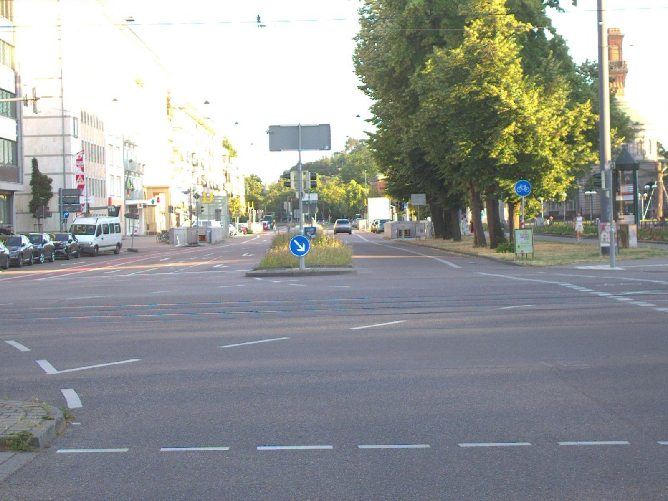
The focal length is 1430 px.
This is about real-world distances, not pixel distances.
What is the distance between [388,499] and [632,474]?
1760 millimetres

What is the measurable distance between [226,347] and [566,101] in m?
44.0

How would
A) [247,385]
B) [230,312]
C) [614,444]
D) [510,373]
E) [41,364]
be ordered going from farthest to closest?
[230,312] → [41,364] → [510,373] → [247,385] → [614,444]

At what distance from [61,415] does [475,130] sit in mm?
49624

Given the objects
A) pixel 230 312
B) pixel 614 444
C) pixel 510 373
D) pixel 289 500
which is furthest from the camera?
pixel 230 312

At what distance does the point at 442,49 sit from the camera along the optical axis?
69.3m

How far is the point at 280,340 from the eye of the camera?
18.3 meters

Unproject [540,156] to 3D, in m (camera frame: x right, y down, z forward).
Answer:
(8.47, -3.84, 58.86)

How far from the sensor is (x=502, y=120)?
58.8 meters

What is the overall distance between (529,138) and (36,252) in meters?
26.5

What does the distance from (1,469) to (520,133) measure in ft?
159

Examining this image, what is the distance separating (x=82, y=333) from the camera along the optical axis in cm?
1964

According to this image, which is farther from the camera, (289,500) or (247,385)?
(247,385)

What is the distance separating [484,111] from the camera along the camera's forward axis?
5949 centimetres

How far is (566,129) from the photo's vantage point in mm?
60364

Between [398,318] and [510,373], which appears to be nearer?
[510,373]

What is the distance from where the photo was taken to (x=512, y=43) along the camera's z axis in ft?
190

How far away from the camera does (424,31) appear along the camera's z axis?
67.8 m

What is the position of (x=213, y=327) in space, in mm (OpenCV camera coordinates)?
(-1731, 1092, 20511)

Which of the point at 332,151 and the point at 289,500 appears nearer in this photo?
the point at 289,500

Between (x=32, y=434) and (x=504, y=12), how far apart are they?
5181 cm

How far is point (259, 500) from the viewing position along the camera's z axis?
27.1 feet

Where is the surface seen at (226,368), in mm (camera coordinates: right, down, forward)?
(-1144, 1251, 15310)
